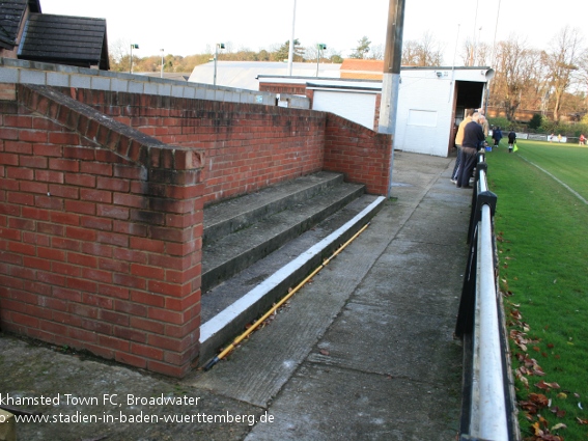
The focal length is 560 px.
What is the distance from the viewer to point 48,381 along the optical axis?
11.6 ft

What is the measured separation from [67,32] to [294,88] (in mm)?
12986

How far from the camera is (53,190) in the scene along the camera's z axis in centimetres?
385

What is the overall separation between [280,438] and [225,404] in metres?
0.47

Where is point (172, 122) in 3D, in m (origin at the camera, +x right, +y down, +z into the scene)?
(-1.25, -1.01, 5.77)

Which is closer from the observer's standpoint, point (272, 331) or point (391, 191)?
point (272, 331)

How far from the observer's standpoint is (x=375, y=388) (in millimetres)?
3827

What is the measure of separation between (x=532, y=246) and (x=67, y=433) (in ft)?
24.9

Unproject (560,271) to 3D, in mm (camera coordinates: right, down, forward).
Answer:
(3510, 669, 7345)

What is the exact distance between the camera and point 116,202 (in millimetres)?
3660

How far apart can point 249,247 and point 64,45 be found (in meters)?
10.1

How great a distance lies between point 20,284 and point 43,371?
2.53ft

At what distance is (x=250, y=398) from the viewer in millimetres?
3567

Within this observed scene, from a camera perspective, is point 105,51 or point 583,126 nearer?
point 105,51

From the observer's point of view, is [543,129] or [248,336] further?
[543,129]

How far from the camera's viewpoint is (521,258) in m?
7.90

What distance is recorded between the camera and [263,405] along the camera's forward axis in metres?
3.51

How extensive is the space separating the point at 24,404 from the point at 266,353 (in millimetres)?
1685

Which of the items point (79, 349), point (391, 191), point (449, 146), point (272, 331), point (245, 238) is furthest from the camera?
point (449, 146)

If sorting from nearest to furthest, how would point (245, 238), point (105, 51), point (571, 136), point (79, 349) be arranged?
1. point (79, 349)
2. point (245, 238)
3. point (105, 51)
4. point (571, 136)

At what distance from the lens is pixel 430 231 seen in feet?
29.5

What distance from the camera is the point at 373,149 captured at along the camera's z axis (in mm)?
10794

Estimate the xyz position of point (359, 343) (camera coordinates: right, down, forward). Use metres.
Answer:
(0.53, 1.01, 4.56)
